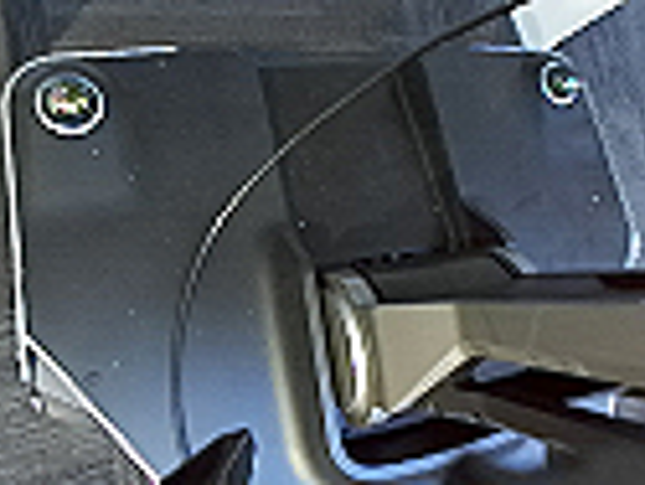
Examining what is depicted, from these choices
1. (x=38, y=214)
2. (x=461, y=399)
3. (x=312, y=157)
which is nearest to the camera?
(x=461, y=399)

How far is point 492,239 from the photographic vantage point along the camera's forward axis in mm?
489

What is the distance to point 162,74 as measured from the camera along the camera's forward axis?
17.15 inches

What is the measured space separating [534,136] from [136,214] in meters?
0.46

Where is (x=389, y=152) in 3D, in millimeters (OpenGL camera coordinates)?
(77, 103, -536)

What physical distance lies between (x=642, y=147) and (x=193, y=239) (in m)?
1.01

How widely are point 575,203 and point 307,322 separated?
1.217 ft

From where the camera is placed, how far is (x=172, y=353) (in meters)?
0.38

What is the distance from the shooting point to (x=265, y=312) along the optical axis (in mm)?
407

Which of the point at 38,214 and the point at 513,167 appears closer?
the point at 38,214

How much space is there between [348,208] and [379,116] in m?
0.13

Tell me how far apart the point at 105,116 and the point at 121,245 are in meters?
0.12

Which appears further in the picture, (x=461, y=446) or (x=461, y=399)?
(x=461, y=446)

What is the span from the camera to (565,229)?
1.782ft

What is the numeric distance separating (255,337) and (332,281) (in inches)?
3.42

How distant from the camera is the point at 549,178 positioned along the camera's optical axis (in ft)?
1.82

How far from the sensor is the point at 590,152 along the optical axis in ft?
1.92

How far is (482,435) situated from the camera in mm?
428

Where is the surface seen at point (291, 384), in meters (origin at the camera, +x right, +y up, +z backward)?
(-0.026, -0.121, -0.390)

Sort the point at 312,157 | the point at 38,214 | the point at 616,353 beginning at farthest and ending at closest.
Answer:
the point at 312,157 > the point at 38,214 > the point at 616,353

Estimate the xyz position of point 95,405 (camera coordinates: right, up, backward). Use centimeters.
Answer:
(-17.7, -12.7, -35.2)

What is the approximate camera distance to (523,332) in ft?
0.72
